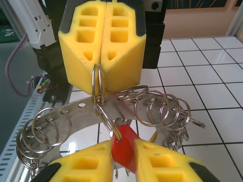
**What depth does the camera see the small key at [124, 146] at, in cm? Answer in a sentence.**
The distance between the lens and the small key at [124, 146] is 8.4cm.

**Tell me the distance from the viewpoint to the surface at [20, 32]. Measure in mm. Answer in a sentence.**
The surface at [20, 32] is at a depth of 690mm.

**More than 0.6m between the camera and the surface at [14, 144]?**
no

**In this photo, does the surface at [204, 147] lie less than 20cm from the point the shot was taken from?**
no

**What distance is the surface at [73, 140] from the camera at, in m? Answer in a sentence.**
The estimated depth of the surface at [73, 140] from the camera is 0.371m.

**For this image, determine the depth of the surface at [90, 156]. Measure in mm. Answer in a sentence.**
The surface at [90, 156] lies at roughly 71mm from the camera.

